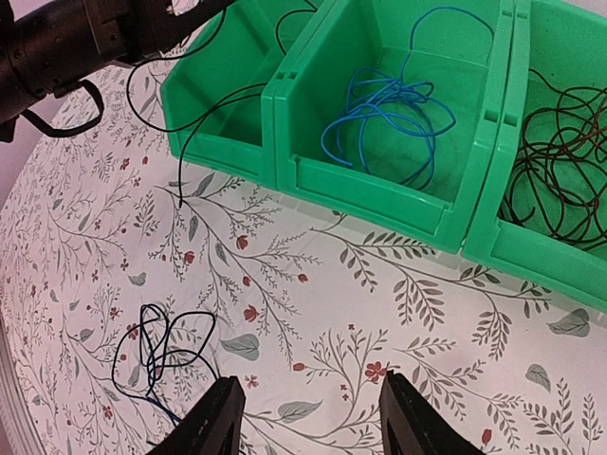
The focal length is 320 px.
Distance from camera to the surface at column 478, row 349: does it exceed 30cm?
No.

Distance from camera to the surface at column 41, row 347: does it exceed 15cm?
Yes.

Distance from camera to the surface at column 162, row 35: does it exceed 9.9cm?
Yes.

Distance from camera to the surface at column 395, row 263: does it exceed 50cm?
No.

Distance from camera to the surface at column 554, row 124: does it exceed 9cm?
Yes.

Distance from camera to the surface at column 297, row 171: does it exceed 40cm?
No.

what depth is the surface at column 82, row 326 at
28.8cm.

